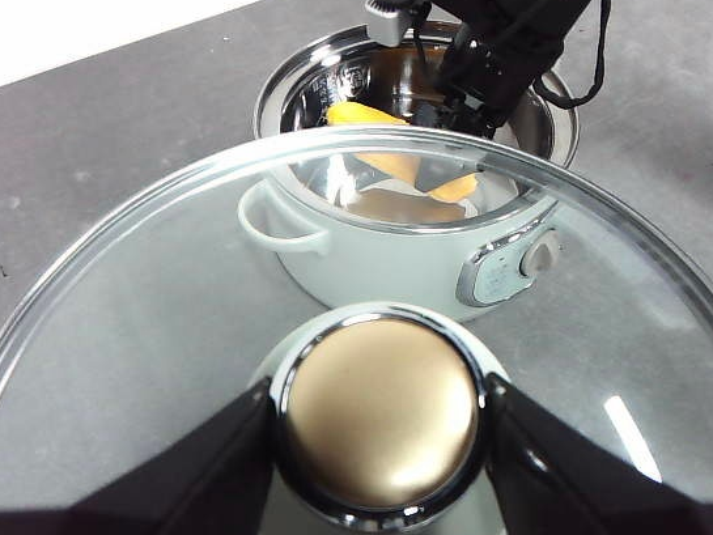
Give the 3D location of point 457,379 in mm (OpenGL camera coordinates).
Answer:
(18, -21, -108)

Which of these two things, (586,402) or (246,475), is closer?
(246,475)

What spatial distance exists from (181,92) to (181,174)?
0.57 metres

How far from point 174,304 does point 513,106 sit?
32.0 cm

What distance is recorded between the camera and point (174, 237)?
1.828 feet

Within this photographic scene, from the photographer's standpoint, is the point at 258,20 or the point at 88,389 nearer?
the point at 88,389

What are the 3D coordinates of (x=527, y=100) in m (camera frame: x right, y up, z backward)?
(0.139, 0.136, -0.479)

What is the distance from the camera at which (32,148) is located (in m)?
0.66

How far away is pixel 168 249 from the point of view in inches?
21.65

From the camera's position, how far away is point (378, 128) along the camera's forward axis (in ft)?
0.65

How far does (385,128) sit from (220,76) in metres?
0.58

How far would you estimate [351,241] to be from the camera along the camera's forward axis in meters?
0.39

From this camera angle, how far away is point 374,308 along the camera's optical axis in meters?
0.12

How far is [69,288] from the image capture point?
0.17 meters

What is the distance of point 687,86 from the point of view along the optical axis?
65.6cm

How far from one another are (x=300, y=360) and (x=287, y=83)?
399 millimetres

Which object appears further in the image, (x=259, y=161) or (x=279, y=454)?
(x=259, y=161)
